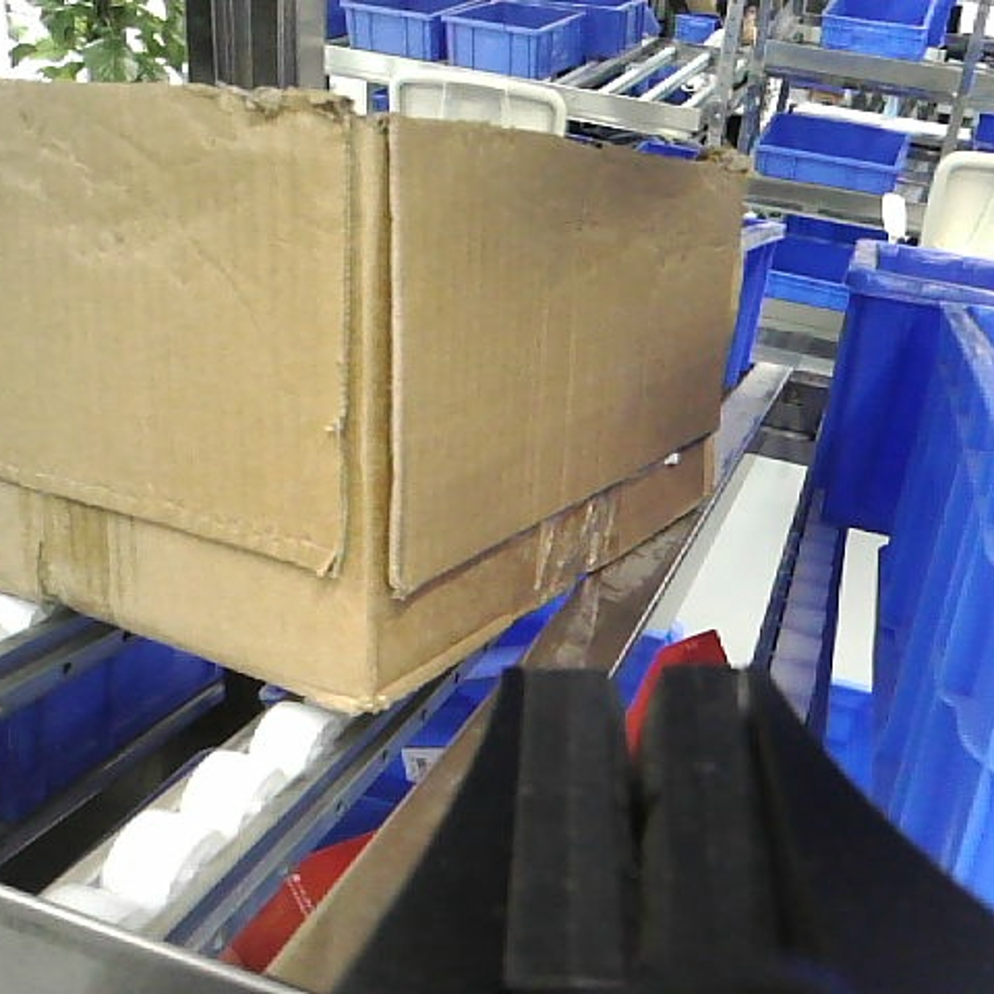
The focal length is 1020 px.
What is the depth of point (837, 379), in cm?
71.3
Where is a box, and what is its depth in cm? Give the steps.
Position in the image: (280, 353)
Opposite edges: (328, 704), (358, 116)
Apparent size = √((358 − 328)² + (704 − 116)²) = 589 px
True size ≈ 19.9 cm
Distance = focal length × true size / apparent size = 1020 × 19.9 / 589 = 34.5 cm
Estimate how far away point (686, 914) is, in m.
0.075
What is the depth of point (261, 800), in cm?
35.6
